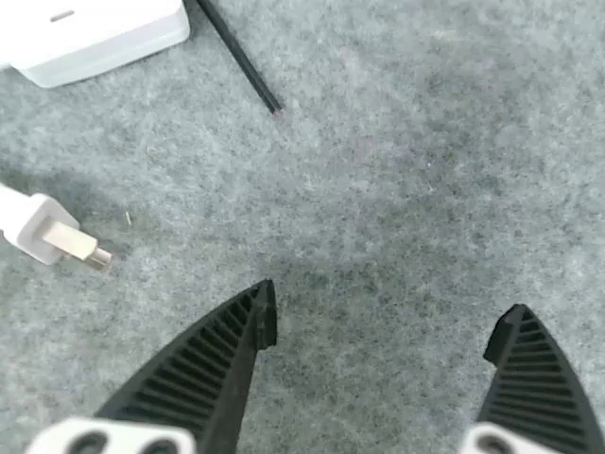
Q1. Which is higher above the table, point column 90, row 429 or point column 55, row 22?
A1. point column 90, row 429

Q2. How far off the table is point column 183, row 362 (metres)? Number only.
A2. 0.047

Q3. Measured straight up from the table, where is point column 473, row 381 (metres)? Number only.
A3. 0.000

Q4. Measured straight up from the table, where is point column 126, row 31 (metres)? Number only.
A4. 0.016

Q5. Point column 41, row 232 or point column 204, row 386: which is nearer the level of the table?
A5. point column 41, row 232

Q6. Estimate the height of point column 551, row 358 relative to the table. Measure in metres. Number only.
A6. 0.047

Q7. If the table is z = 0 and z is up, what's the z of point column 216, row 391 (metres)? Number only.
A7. 0.049

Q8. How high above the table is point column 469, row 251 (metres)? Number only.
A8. 0.000

